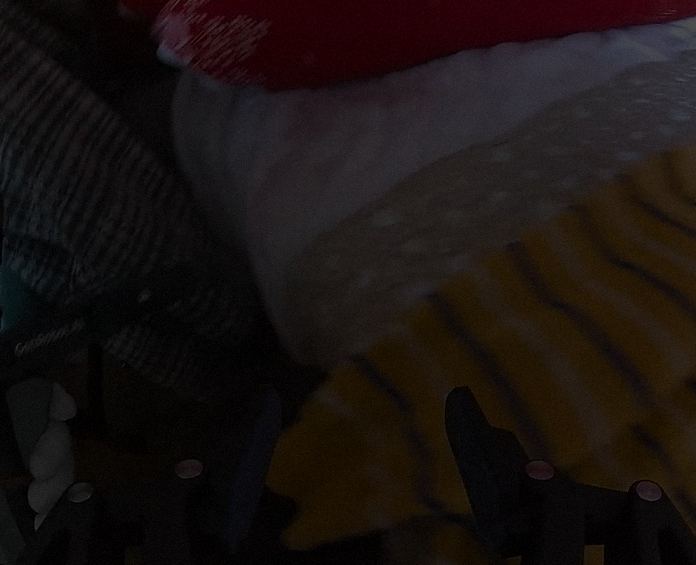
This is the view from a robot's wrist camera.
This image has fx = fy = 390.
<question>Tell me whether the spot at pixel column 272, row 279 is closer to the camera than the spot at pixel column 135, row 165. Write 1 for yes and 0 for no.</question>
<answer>1</answer>
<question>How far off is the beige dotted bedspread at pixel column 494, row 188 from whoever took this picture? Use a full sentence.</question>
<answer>Looking through the camera, the beige dotted bedspread at pixel column 494, row 188 is about 8.3 inches away.</answer>
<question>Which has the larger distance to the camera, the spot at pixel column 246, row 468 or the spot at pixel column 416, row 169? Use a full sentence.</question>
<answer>Comparing the spot at pixel column 246, row 468 with the spot at pixel column 416, row 169, the object at greater depth is the spot at pixel column 416, row 169.</answer>
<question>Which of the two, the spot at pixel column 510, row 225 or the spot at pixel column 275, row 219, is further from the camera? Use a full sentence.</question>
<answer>Between the spot at pixel column 275, row 219 and the spot at pixel column 510, row 225, the one that lies farther from the camera is the spot at pixel column 275, row 219.</answer>
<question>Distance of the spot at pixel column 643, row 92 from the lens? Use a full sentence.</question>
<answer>The spot at pixel column 643, row 92 is at a depth of 8.9 inches.</answer>
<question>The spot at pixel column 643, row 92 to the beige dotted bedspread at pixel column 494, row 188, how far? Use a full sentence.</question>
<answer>The real-world distance between the spot at pixel column 643, row 92 and the beige dotted bedspread at pixel column 494, row 188 is approximately 7.8 inches.</answer>
